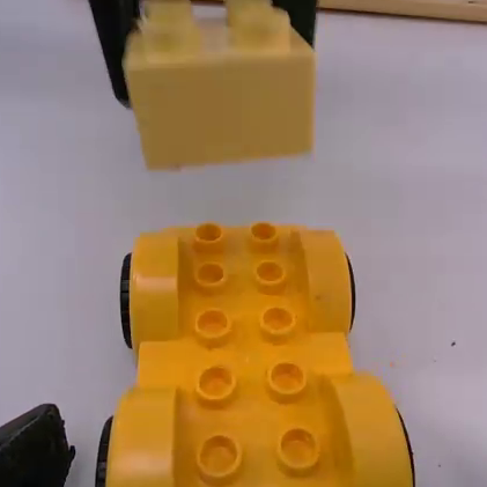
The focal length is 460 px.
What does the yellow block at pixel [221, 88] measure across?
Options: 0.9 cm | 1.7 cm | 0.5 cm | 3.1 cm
3.1 cm

